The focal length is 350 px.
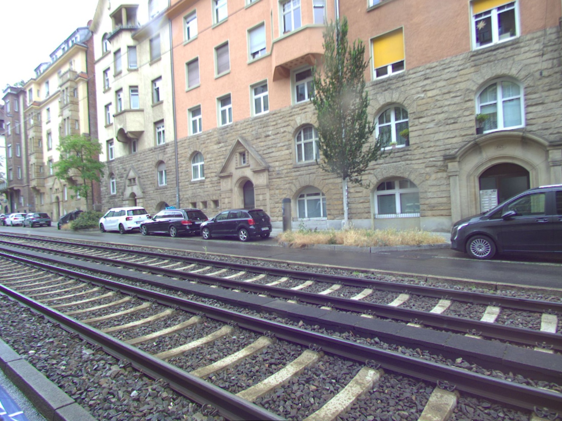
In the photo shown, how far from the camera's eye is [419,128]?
15139 millimetres

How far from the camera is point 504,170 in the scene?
13798 mm

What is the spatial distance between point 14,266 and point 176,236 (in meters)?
8.45

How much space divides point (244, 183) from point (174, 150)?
7.44m

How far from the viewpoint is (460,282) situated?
14125 millimetres

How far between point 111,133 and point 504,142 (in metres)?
31.0

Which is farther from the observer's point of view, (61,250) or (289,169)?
(289,169)

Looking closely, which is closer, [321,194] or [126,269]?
[126,269]

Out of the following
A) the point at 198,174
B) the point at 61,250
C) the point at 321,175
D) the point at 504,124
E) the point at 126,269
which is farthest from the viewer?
the point at 198,174

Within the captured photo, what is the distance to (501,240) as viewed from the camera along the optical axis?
940 cm

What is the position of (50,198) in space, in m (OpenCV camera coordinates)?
(-29.00, -1.46, 42.88)

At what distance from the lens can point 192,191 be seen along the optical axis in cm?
2483

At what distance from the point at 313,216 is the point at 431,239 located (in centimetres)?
801

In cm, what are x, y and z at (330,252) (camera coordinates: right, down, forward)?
(172, 141, 1236)

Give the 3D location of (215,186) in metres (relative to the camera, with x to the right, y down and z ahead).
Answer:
(-4.41, -1.59, 23.26)

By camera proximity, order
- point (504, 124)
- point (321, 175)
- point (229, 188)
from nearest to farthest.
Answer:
point (504, 124)
point (321, 175)
point (229, 188)

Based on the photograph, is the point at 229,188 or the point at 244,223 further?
the point at 229,188

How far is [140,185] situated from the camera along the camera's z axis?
29.0 meters

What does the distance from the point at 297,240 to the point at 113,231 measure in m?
14.7

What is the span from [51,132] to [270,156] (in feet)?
117

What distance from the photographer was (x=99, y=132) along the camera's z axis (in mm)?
33816

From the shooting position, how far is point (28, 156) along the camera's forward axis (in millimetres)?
44812

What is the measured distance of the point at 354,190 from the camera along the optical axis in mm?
17081
